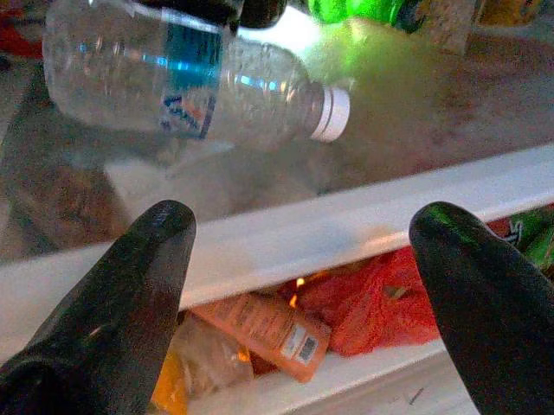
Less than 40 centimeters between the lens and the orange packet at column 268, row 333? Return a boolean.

True

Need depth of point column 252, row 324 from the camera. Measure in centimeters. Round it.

30 centimeters

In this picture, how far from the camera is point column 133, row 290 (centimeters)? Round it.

6 centimeters

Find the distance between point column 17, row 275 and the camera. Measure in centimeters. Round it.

12 centimeters

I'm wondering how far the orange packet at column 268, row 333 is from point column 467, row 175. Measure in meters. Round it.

0.20 meters

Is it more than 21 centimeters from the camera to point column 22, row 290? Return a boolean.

False

